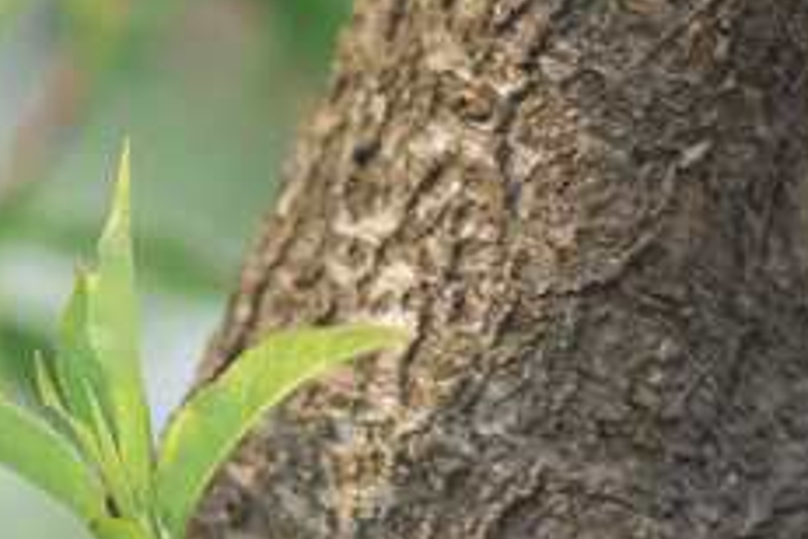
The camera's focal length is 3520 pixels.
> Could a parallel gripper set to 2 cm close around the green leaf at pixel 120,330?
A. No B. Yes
B
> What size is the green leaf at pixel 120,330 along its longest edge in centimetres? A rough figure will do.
4 cm
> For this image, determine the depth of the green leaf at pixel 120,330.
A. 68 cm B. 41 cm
B
